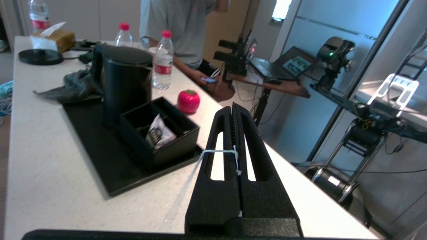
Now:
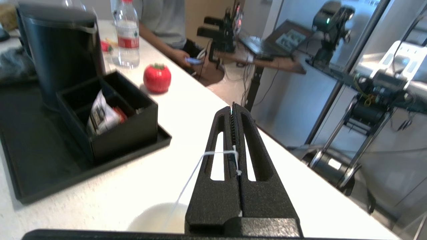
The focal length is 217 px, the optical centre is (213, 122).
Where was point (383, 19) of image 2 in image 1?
[380, 52]
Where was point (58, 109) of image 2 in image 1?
[115, 125]
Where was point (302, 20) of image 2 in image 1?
[308, 48]
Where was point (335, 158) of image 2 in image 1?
[334, 175]
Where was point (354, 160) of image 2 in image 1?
[352, 178]
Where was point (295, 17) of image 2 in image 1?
[301, 45]
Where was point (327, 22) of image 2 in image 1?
[330, 55]
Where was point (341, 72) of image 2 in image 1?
[342, 97]
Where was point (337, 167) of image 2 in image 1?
[336, 183]
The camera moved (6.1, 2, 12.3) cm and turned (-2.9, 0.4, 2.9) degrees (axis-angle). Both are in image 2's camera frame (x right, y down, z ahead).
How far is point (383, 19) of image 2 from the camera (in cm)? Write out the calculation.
Same point in image 1: (380, 52)
Lens distortion: small
With the camera's turn undone = (380, 52) rotated by (2.9, -0.4, -2.9) degrees = (377, 32)
Disparity in y = 32 - 19 = 13 px
Pixels from centre = 32 - 122 = -90 px
Depth = (focal length * move down - pixels from centre * move ahead) / disparity = (217 * 2 - (-90) * 12.3) / 13 = (434 - (-1107)) / 13 = 1541 / 13 = 118.5 cm
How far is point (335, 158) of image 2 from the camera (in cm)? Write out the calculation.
Same point in image 1: (334, 175)
Lens distortion: small
With the camera's turn undone = (334, 175) rotated by (2.9, -0.4, -2.9) degrees = (333, 157)
Disparity in x = 333 - 335 = -2 px, too small to triangulate
Depth by eye ~ 105.6 cm
